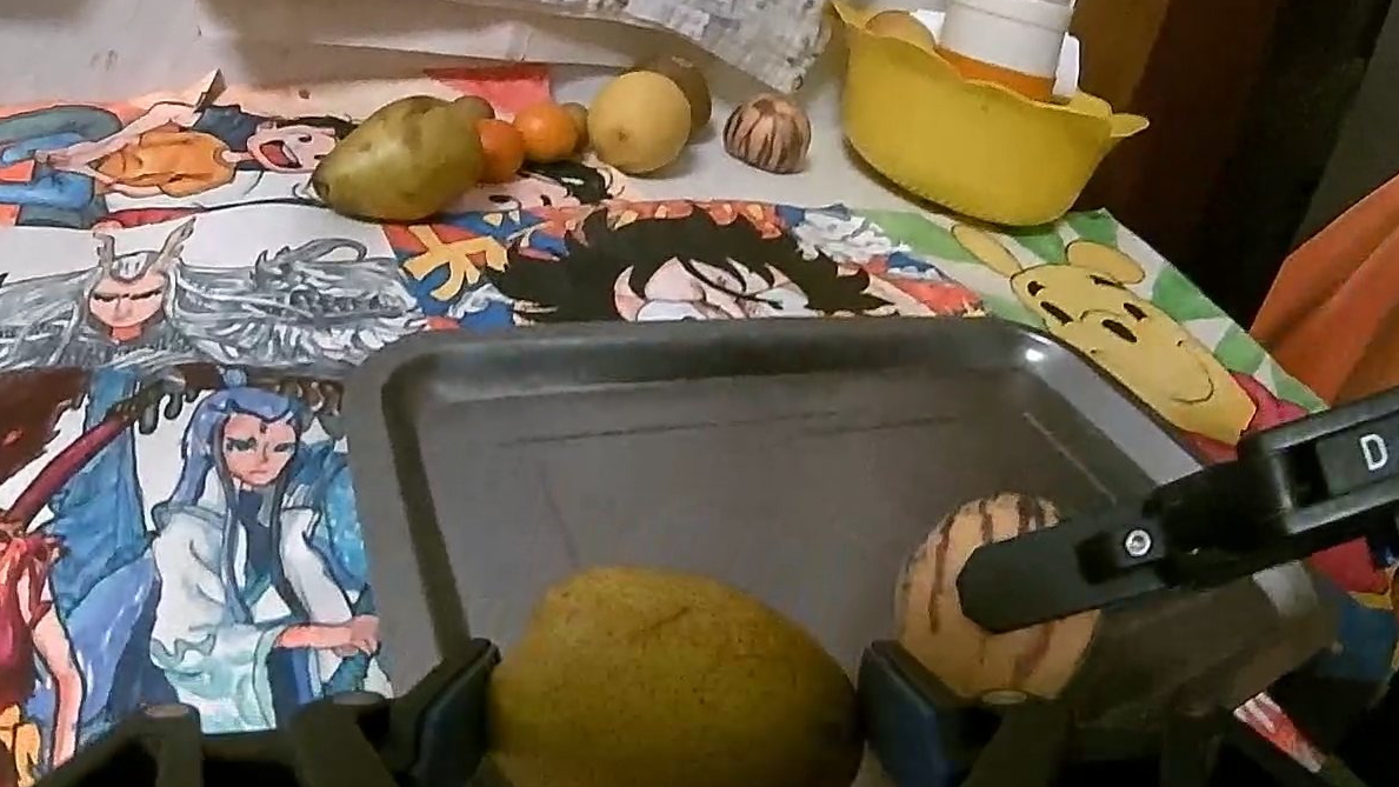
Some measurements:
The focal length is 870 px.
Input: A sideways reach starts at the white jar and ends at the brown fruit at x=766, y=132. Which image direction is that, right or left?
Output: left
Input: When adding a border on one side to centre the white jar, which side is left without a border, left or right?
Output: left
